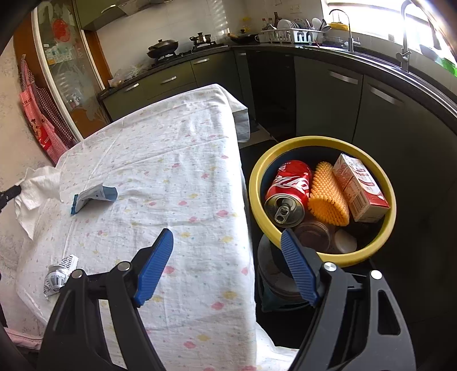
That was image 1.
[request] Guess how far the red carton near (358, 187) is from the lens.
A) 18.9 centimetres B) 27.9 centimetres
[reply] A
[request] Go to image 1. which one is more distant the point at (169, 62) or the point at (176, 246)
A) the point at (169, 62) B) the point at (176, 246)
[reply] A
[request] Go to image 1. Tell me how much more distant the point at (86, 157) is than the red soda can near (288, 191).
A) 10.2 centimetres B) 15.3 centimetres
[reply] B
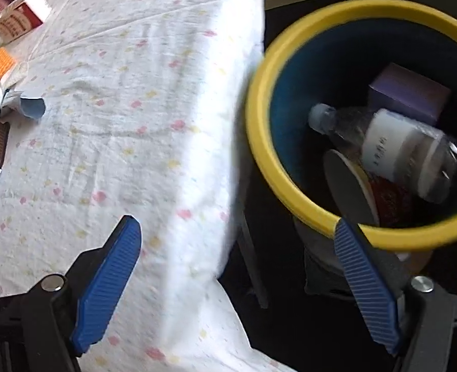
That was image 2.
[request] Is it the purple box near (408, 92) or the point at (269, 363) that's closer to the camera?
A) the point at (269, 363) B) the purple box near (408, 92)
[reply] A
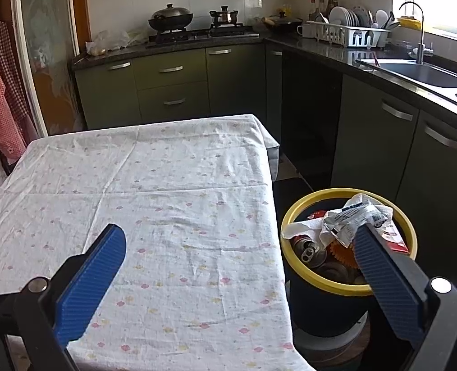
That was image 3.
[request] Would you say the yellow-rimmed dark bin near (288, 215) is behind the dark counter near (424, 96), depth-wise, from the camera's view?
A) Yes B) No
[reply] B
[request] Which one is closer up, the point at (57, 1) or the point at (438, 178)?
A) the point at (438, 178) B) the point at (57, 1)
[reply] A
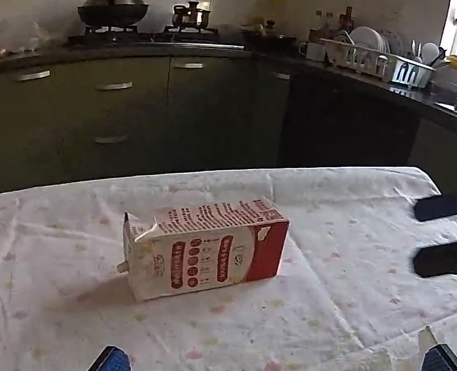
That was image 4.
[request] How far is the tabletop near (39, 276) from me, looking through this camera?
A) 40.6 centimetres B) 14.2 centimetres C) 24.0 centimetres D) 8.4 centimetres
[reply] C
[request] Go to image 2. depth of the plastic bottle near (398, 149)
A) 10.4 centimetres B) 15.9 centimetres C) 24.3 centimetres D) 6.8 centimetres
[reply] C
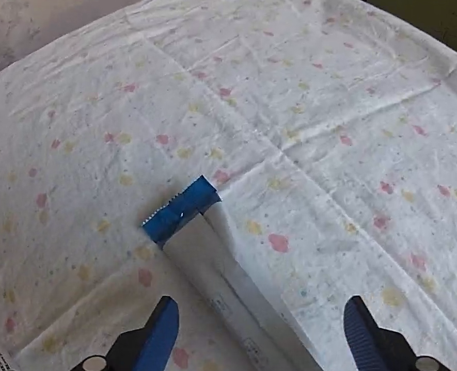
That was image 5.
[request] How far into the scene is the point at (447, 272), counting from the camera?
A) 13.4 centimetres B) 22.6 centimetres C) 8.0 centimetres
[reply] A
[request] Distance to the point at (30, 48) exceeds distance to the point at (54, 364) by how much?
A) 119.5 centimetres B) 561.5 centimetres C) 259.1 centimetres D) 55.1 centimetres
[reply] D
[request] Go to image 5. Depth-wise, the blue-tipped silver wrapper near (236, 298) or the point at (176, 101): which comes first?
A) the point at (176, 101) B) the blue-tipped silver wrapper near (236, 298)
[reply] B
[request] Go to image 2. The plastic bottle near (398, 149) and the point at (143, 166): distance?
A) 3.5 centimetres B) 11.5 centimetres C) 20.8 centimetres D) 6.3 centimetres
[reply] C
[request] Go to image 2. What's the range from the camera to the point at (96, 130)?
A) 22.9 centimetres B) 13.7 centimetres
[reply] A
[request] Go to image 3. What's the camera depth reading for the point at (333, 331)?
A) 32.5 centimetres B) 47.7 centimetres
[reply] B
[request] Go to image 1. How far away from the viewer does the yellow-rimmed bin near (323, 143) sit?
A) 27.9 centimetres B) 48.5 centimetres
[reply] A
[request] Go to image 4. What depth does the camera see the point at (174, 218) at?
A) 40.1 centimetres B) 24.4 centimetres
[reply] B
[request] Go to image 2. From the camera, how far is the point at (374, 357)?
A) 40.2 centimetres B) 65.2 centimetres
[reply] B
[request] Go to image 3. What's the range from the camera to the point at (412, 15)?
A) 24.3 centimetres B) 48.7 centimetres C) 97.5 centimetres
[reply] C
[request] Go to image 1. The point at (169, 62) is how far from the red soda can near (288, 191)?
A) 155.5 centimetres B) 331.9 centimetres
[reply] A
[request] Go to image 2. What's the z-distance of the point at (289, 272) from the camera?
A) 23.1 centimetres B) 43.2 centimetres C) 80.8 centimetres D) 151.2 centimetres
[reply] C
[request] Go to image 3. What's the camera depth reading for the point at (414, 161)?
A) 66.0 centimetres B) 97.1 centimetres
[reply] A
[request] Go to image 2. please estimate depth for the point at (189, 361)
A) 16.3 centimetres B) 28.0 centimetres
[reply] A
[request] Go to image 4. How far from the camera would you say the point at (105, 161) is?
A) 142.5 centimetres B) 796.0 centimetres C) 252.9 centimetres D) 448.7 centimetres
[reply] A
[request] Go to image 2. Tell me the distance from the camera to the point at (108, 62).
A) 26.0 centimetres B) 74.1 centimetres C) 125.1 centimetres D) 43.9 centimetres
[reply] A
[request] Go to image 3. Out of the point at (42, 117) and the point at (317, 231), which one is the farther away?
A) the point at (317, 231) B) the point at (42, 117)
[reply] B
